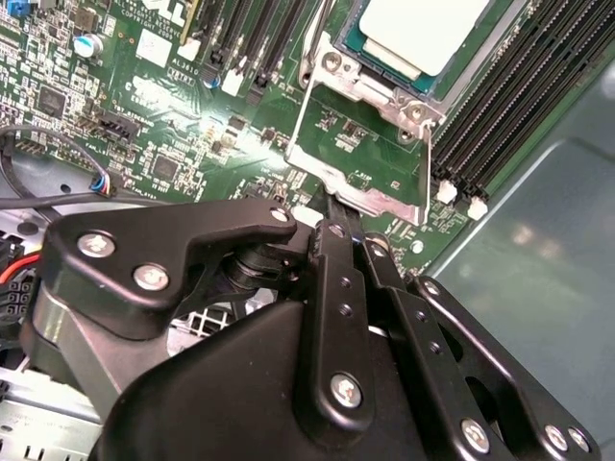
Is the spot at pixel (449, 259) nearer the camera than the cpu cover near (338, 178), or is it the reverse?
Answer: cpu cover near (338, 178)
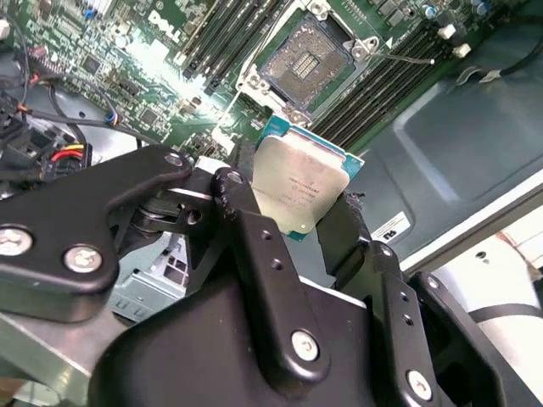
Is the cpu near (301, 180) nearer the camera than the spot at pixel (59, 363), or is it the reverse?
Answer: spot at pixel (59, 363)
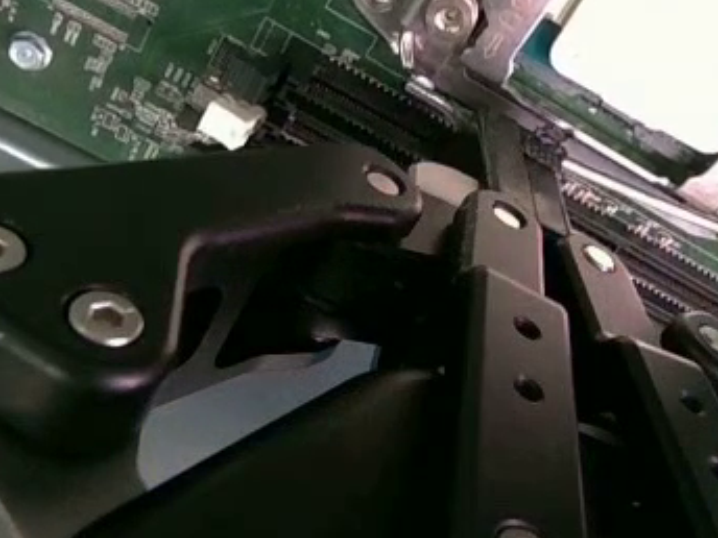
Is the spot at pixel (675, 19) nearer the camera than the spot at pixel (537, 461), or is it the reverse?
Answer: spot at pixel (537, 461)
